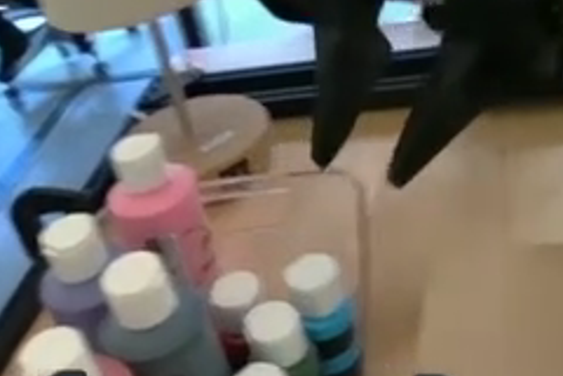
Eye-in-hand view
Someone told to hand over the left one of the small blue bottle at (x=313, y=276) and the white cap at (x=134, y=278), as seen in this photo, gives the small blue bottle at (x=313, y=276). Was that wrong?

Yes

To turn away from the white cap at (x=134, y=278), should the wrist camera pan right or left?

Right

